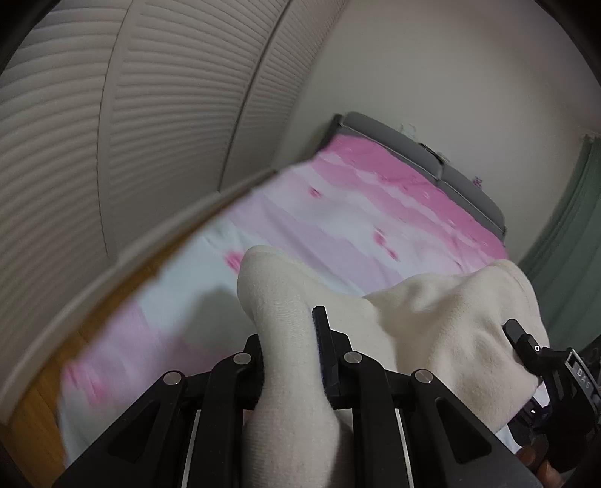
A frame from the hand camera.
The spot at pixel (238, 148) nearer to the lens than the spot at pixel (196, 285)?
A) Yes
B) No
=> B
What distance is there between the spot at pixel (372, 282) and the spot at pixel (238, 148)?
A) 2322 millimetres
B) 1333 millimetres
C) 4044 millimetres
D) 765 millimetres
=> B
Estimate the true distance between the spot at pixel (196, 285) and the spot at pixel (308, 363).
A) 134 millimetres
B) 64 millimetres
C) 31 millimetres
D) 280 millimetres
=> D
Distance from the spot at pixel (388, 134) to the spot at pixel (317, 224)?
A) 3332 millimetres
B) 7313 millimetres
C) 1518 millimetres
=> C
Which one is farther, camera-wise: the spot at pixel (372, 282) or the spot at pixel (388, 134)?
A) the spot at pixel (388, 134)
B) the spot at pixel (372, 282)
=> A
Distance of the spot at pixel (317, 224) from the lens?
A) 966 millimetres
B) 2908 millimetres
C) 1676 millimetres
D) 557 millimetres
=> D
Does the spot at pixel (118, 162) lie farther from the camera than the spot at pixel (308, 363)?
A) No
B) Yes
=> B
